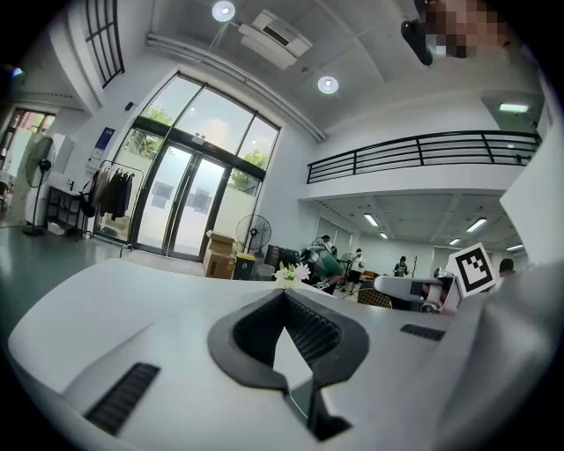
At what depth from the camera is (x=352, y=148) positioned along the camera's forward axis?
3064 millimetres

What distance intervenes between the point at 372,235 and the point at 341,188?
5.02 meters

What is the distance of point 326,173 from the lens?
3.54 m

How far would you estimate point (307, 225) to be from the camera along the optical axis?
426.4cm

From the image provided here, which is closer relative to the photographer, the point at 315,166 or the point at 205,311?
the point at 205,311

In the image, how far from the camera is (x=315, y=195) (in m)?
3.45

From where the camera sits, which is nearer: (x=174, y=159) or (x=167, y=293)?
(x=167, y=293)

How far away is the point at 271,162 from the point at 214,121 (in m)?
1.81

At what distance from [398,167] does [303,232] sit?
3047mm

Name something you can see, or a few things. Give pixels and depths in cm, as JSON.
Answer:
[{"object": "standing fan", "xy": [253, 231], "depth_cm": 283.8}]

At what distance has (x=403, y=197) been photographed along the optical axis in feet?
8.04

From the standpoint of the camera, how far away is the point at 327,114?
3686mm

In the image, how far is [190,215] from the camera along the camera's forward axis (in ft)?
8.28

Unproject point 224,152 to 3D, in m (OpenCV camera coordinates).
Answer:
(-1.387, -1.714, 2.794)

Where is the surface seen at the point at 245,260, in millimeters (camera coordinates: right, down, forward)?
(-698, 665, 2401)

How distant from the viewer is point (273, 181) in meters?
3.42

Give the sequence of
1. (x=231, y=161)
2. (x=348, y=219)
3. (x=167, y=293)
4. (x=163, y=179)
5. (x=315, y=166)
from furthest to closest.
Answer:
(x=348, y=219), (x=315, y=166), (x=231, y=161), (x=163, y=179), (x=167, y=293)

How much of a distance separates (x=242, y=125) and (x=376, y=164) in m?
3.50
